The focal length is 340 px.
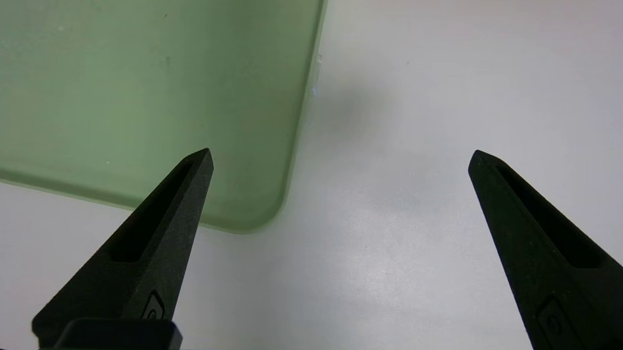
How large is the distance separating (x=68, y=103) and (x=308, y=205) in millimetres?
199

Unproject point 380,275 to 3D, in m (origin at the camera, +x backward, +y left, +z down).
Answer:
(-0.256, -0.053, 0.077)

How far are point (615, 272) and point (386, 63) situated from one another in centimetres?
20.3

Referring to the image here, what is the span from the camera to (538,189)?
24.8 cm

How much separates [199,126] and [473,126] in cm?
20.4

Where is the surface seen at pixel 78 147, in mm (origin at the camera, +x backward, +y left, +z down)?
(-257, 180, -21)

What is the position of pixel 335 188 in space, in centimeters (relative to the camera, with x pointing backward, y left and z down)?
(-25.3, -1.8, 1.0)

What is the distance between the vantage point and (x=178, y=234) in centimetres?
8.8

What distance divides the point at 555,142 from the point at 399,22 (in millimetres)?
145

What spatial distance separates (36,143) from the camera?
25.8 centimetres

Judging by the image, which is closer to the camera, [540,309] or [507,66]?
[540,309]

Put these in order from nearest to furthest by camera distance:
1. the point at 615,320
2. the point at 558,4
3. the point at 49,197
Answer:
the point at 615,320
the point at 558,4
the point at 49,197

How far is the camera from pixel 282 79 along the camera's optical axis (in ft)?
0.81

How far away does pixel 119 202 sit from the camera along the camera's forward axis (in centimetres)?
25.8

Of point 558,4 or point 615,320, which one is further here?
point 558,4

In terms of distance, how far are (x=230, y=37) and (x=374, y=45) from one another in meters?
0.11

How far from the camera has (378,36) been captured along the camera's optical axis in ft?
0.80

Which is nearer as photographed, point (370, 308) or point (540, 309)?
point (540, 309)

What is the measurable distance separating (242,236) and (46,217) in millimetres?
157

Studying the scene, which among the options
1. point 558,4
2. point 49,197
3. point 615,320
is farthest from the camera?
point 49,197

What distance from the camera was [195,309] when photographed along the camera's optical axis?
26.3cm

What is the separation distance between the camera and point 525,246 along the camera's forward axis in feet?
0.28

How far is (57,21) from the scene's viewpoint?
0.25m
